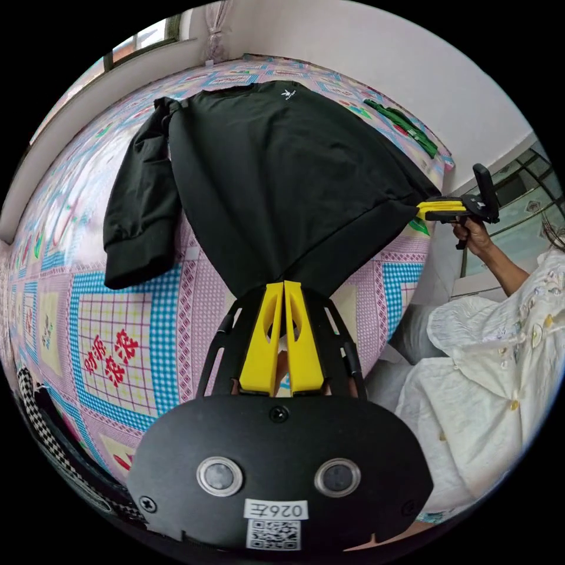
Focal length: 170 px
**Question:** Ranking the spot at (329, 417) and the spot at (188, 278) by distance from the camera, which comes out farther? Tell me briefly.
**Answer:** the spot at (188, 278)

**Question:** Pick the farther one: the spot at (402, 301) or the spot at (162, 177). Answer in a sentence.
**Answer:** It's the spot at (402, 301).

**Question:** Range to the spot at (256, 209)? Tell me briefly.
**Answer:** Around 0.196 metres.

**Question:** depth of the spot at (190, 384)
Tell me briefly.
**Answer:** Maybe 0.170 metres.

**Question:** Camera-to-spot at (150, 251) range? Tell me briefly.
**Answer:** 0.162 metres.

